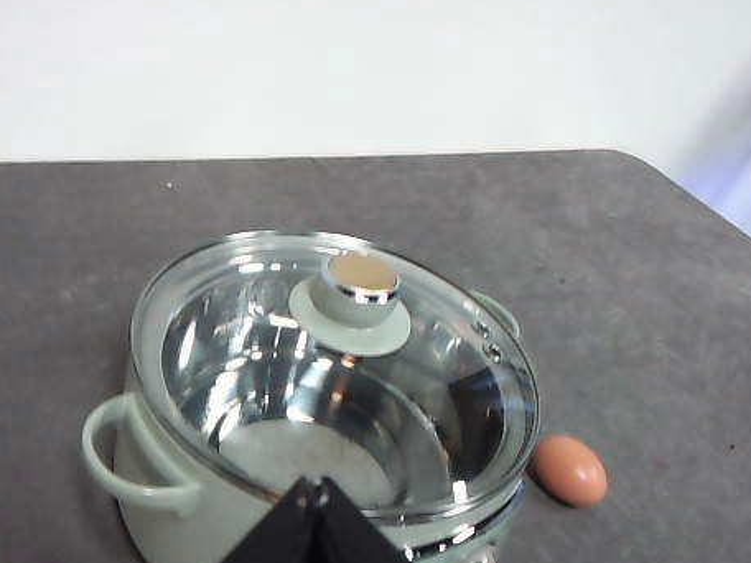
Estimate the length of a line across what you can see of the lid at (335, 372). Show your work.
True span ≈ 23.9 cm
Opposite edges: (132, 328), (538, 417)
Span in pixels = √((538 − 132)² + (417 − 328)²) = 416 px
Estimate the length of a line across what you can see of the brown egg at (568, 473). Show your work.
True span ≈ 4.5 cm
Opposite edges: (555, 496), (585, 446)
Span in pixels = √((585 − 555)² + (496 − 446)²) = 58 px
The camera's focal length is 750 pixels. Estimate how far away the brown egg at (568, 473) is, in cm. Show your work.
Depth = focal length × true span / span in pixels = 750 × 4.5 / 58 = 58.2 cm
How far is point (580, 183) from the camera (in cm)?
103.0
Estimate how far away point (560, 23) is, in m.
0.94
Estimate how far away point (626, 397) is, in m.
0.69
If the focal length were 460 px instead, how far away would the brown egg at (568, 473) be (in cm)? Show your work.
Depth = focal length × true span / span in pixels = 460 × 4.5 / 58 = 35.7 cm
